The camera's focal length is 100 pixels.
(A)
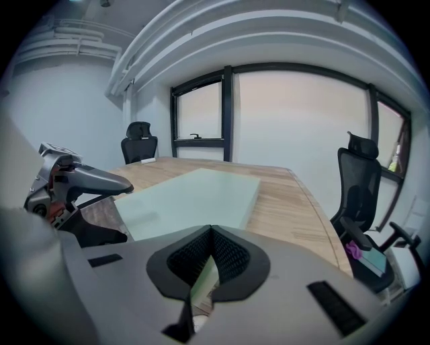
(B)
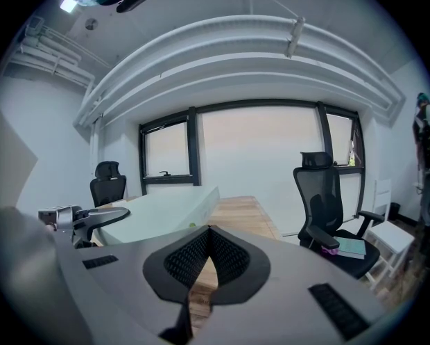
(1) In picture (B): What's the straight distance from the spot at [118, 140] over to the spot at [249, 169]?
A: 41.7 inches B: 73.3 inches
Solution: B
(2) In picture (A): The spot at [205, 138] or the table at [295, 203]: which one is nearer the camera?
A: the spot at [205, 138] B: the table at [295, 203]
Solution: B
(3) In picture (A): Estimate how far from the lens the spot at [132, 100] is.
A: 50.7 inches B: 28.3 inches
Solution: A
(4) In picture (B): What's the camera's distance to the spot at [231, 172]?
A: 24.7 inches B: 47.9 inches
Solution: B
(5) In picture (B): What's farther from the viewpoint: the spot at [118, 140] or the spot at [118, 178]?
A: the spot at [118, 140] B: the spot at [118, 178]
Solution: A
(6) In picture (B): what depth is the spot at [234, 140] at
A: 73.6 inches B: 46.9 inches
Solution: B
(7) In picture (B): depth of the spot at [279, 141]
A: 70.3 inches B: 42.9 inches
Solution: B
